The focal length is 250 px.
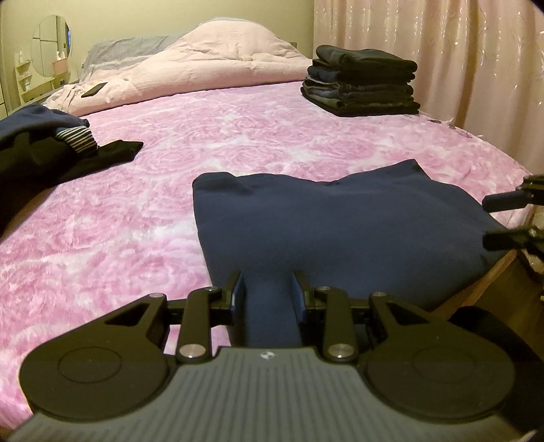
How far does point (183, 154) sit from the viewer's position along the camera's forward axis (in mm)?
438

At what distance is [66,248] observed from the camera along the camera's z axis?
0.231 m

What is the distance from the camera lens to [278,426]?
0.038 meters

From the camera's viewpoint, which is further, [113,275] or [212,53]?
[212,53]

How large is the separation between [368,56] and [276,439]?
82.6 centimetres

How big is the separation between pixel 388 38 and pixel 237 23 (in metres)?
0.968

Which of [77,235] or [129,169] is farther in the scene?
[129,169]

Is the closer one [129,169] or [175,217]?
[175,217]

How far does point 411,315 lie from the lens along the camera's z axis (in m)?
0.074

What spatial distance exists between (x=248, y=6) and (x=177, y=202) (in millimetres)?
2269

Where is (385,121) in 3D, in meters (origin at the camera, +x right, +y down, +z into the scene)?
(0.323, -0.279, 0.619)

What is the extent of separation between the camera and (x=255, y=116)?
626mm

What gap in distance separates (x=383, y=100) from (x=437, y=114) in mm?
779

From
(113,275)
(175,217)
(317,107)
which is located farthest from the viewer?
(317,107)

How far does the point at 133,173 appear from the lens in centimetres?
38.0

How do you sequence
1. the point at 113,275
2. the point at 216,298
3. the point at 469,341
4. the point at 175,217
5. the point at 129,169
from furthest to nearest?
1. the point at 129,169
2. the point at 175,217
3. the point at 113,275
4. the point at 216,298
5. the point at 469,341

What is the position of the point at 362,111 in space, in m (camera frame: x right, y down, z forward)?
(0.273, -0.323, 0.660)

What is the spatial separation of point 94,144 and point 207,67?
711 millimetres

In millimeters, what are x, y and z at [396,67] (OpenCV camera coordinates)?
(398, -484, 613)

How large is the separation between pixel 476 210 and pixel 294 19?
2.285 m

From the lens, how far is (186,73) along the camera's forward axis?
0.882 meters

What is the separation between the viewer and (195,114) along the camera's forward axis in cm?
65.1

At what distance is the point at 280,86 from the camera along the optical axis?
973 millimetres
